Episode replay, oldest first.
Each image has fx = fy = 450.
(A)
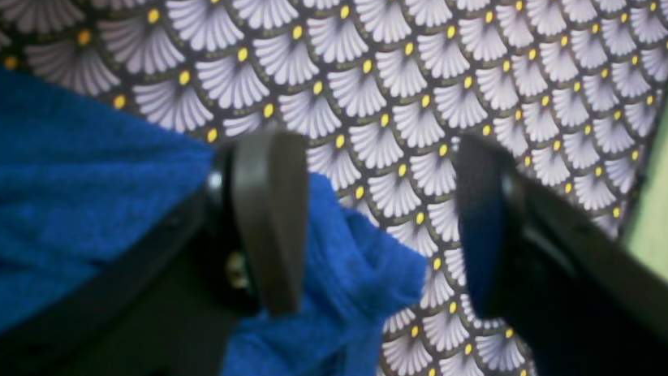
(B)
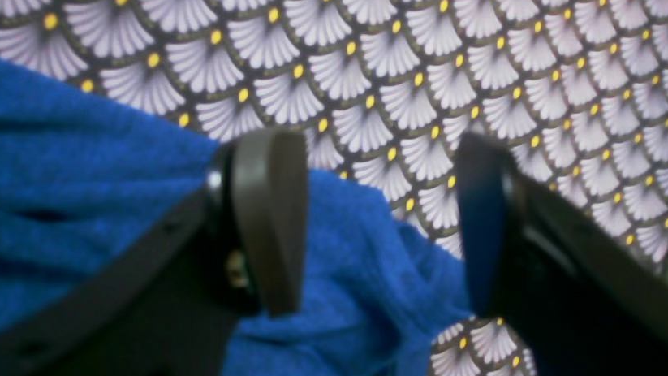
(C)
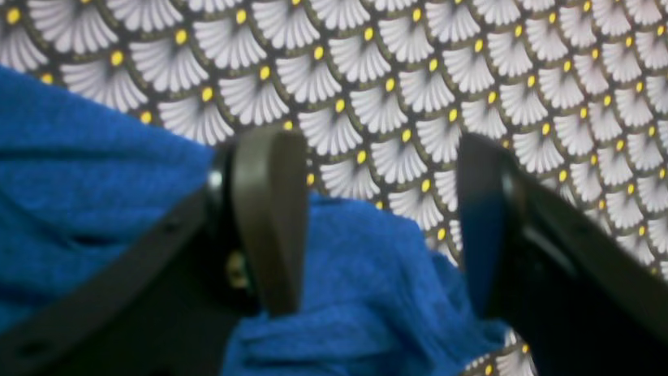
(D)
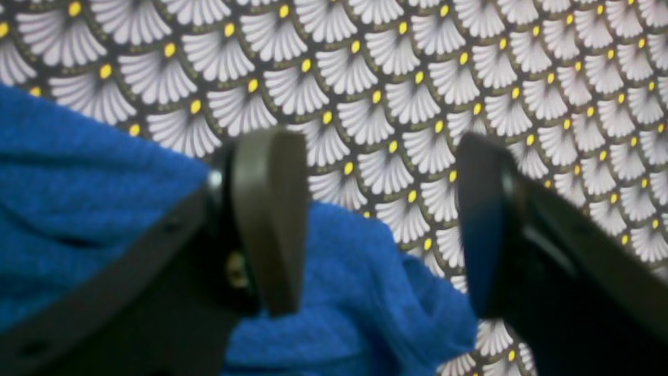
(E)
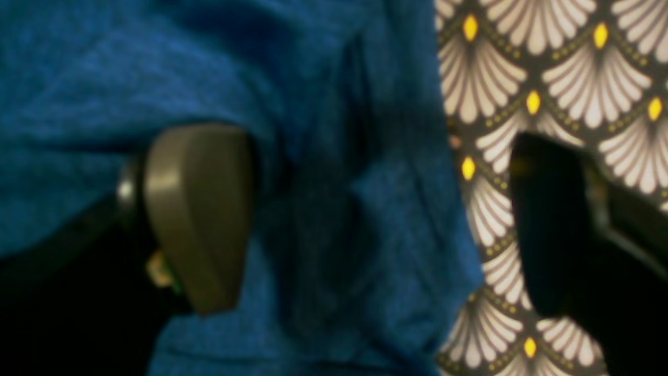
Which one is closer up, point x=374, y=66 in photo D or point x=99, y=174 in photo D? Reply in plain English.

Point x=99, y=174 in photo D is closest.

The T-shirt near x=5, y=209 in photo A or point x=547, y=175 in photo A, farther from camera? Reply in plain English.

I think point x=547, y=175 in photo A.

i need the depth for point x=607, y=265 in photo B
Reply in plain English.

Close to 6.6 cm.

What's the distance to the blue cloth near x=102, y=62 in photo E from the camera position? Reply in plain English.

I'd say 10.0 cm.

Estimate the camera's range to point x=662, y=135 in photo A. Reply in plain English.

Approximately 28.1 cm.

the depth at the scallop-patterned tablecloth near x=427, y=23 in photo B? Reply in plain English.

The depth is 22.3 cm.

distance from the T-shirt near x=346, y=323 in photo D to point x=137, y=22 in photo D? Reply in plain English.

Somewhere around 16.6 cm.

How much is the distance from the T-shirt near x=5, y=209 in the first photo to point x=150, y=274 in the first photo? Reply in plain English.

They're about 14.2 cm apart.

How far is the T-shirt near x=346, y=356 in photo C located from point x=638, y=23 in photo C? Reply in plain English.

26.1 cm or so.

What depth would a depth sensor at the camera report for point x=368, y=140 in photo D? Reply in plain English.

Looks like 22.8 cm.

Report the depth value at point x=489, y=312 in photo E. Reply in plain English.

Maybe 13.8 cm.

